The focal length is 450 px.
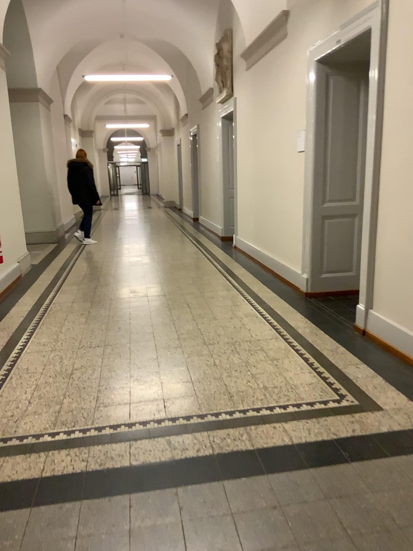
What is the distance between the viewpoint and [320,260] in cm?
478

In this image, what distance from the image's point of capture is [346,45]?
151 inches

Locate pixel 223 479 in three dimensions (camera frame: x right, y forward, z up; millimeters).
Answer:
(80, 1997, -924)

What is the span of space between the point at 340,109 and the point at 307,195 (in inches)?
35.1

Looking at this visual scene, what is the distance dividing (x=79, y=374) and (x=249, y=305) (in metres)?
2.00

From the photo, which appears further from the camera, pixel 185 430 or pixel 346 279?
pixel 346 279

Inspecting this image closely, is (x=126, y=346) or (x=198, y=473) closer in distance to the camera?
(x=198, y=473)

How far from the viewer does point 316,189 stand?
15.1ft

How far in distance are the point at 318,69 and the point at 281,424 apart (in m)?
3.44

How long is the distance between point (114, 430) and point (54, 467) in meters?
0.37

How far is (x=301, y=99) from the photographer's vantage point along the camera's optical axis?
457 cm

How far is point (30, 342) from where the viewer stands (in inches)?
147

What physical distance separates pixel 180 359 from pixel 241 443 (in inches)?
44.2

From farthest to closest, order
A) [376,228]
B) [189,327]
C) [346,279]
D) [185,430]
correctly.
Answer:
[346,279], [189,327], [376,228], [185,430]

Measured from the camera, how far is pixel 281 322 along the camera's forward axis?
13.3 ft

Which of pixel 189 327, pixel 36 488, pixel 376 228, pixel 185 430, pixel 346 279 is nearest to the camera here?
pixel 36 488

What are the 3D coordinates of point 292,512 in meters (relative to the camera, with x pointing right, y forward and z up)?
(0.34, 1.80, -0.96)

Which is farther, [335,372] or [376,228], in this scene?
[376,228]

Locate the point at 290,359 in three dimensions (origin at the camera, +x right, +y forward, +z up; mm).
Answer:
(609, 3264, -646)

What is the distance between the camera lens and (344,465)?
81.7 inches

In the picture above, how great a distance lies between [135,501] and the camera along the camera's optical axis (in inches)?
74.2

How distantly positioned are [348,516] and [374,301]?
2.13 m

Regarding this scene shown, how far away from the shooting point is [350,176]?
4645 mm
